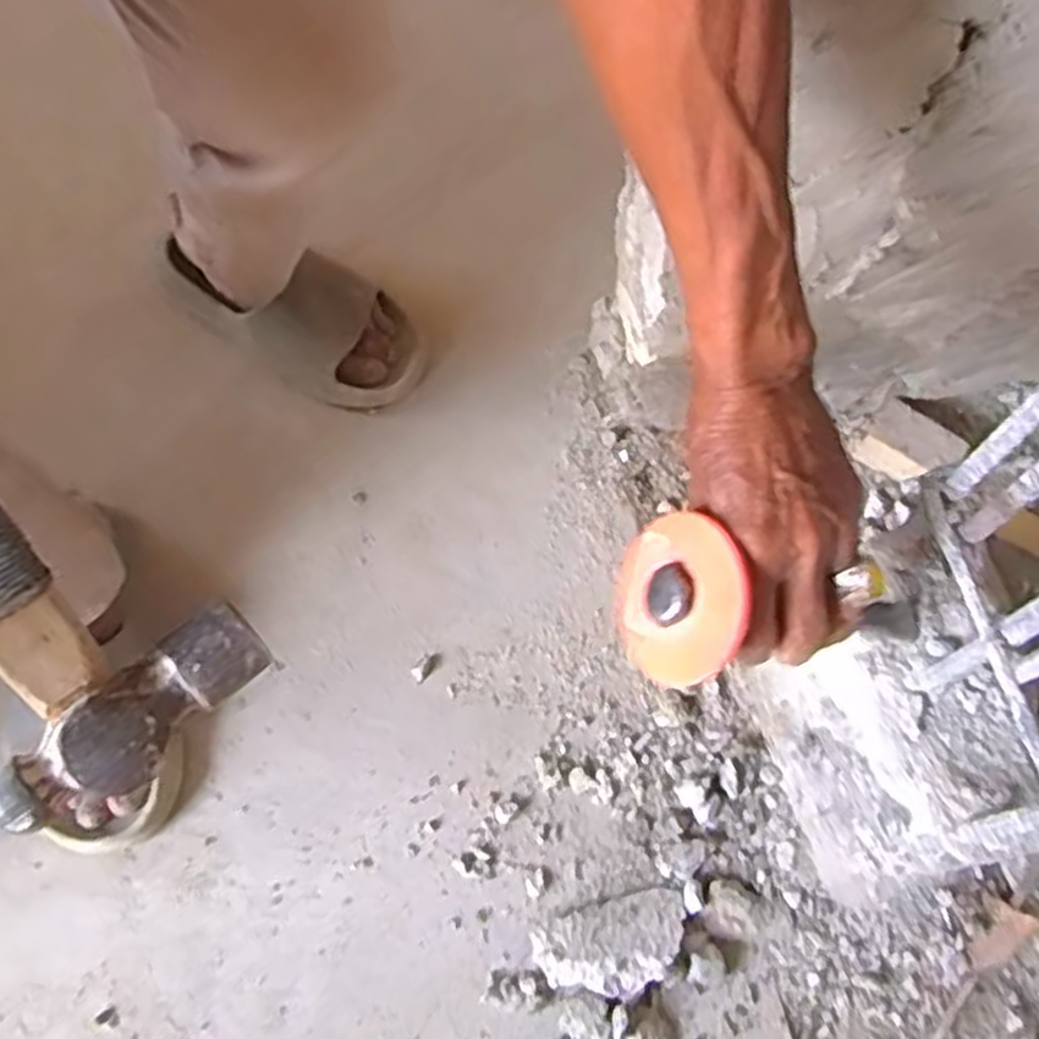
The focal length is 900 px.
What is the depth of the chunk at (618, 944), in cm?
63.2
